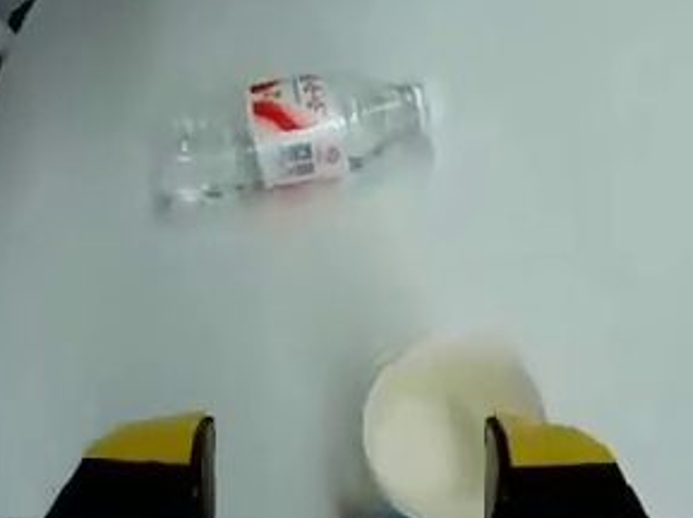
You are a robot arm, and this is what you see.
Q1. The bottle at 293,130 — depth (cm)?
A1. I'd say 27.1 cm.

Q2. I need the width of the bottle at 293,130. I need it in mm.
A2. 61 mm

